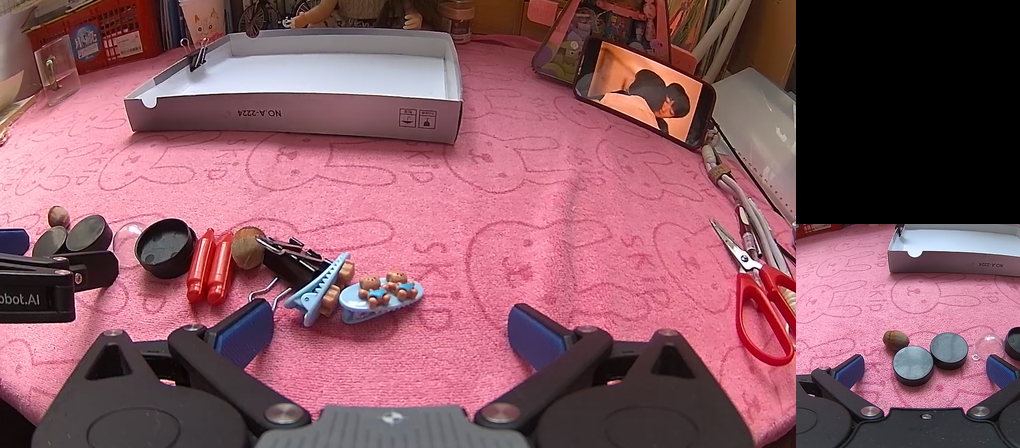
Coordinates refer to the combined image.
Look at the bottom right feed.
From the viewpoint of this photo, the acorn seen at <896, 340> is 160 mm away.
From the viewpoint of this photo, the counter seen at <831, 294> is 235 mm away.
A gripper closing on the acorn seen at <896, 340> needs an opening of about 24 mm.
